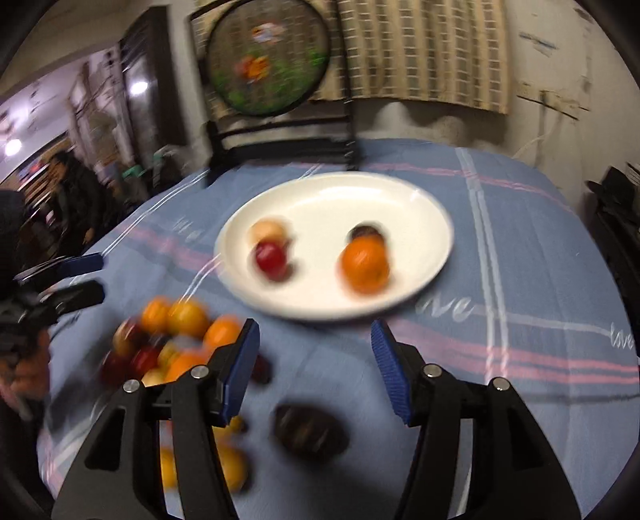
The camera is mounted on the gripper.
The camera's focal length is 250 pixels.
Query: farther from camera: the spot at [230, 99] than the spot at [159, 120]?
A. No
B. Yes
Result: A
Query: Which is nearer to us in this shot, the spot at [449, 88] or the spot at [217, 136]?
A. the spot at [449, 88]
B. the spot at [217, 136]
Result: B
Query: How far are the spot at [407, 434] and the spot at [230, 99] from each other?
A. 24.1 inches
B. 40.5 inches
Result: A
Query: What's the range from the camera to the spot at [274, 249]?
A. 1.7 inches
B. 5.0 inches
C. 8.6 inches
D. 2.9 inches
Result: C
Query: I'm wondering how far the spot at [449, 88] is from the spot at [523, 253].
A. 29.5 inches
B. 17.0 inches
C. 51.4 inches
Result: A
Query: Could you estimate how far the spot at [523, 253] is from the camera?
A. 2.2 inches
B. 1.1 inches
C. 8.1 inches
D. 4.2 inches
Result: C
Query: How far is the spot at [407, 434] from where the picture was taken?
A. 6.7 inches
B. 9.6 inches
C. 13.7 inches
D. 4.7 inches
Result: D
